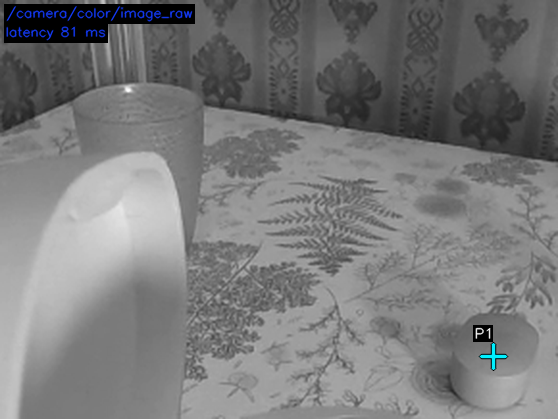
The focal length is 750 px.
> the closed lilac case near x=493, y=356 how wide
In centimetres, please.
4 cm
